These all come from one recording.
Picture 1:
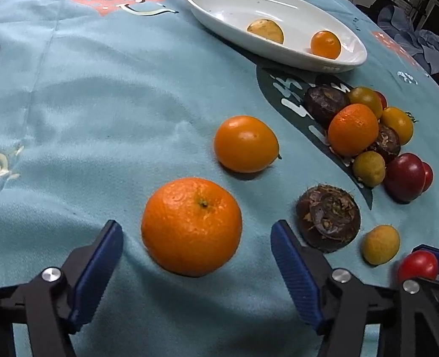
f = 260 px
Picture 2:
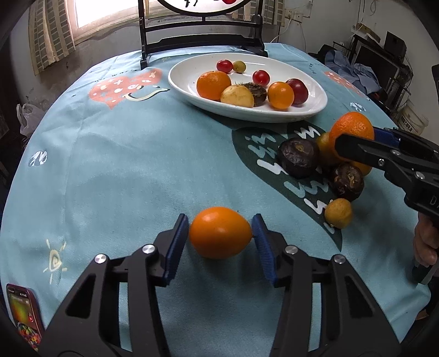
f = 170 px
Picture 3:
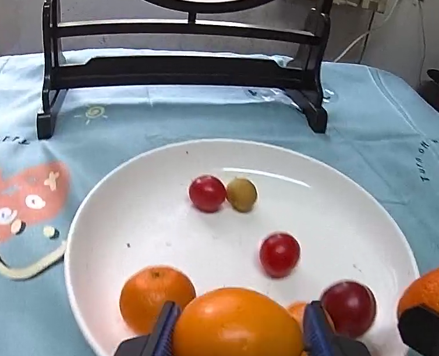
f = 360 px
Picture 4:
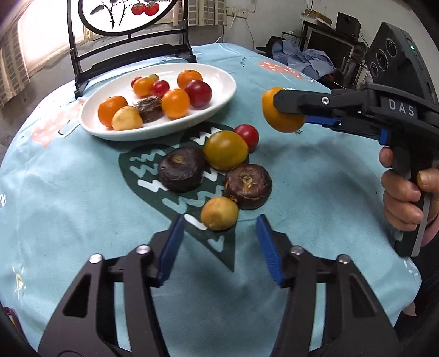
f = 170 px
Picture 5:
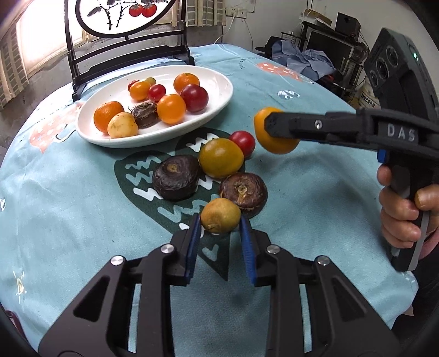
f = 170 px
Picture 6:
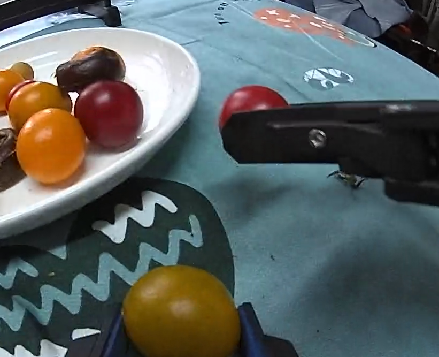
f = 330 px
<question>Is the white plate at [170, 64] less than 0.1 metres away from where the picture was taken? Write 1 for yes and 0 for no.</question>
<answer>0</answer>
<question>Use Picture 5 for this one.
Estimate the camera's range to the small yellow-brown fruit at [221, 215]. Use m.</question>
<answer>That's 0.110 metres.</answer>
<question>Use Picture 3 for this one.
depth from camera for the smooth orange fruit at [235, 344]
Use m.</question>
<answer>0.091 metres or so.</answer>
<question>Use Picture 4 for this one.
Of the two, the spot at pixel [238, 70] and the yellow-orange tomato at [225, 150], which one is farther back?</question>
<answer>The farther one is the spot at pixel [238, 70].</answer>
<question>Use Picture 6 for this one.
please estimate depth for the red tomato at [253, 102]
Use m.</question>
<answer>About 0.124 metres from the camera.</answer>
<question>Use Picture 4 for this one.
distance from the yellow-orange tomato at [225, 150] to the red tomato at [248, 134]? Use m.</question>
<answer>About 0.039 metres.</answer>
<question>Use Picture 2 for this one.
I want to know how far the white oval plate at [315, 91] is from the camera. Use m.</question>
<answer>Around 0.230 metres.</answer>
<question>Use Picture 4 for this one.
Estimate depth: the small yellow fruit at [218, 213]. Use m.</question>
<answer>Maybe 0.121 metres.</answer>
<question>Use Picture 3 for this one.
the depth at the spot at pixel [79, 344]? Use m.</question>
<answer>It's 0.194 metres away.</answer>
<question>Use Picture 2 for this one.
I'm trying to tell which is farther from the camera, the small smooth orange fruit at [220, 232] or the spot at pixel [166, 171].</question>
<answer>Farther: the spot at pixel [166, 171]</answer>
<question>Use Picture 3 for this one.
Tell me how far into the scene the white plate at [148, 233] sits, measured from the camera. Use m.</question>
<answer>0.273 metres or so.</answer>
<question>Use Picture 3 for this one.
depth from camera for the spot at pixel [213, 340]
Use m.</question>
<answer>It's about 0.092 metres away.</answer>
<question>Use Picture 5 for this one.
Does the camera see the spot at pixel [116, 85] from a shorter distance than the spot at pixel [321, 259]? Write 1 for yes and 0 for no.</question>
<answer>0</answer>
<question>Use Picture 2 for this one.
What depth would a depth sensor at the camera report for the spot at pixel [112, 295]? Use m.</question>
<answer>0.051 metres from the camera.</answer>
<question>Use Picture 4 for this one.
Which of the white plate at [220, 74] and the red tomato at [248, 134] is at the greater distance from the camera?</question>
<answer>The white plate, by depth.</answer>
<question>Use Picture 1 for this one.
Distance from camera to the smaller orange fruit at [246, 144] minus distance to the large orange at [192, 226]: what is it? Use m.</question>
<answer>0.045 metres behind.</answer>
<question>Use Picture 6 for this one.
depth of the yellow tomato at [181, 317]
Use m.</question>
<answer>About 0.094 metres from the camera.</answer>
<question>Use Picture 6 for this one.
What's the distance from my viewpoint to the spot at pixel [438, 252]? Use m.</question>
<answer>Somewhere near 0.156 metres.</answer>
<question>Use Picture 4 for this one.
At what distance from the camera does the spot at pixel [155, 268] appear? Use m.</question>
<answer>0.065 metres.</answer>
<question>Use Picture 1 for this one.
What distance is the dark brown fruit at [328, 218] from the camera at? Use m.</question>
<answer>The dark brown fruit at [328, 218] sits about 0.139 metres away.</answer>
